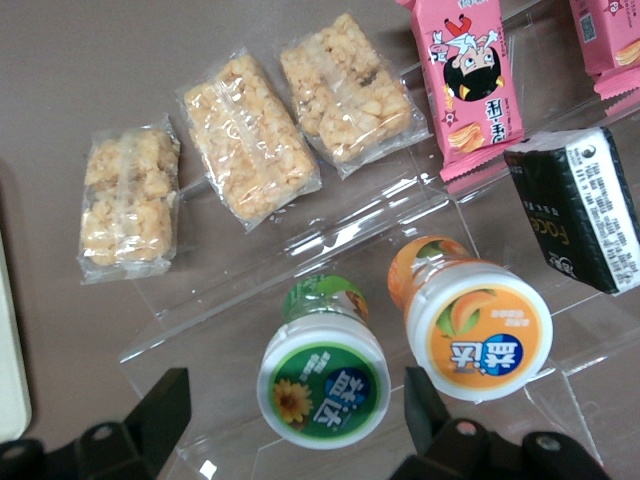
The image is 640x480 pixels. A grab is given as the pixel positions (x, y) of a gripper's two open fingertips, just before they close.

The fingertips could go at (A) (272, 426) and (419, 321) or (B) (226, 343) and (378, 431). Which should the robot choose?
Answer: B

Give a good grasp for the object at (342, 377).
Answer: [[246, 351], [407, 361]]

